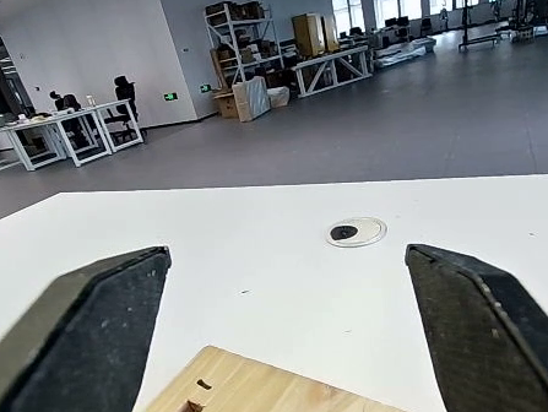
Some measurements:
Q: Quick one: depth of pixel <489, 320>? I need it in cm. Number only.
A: 6.1
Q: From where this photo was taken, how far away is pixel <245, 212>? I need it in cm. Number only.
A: 47.9
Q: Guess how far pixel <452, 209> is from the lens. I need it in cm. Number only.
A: 36.4
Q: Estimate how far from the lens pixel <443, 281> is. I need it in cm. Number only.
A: 7.9
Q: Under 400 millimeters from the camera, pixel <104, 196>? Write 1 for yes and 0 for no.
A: 0
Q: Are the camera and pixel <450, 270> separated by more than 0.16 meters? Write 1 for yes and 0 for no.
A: 0
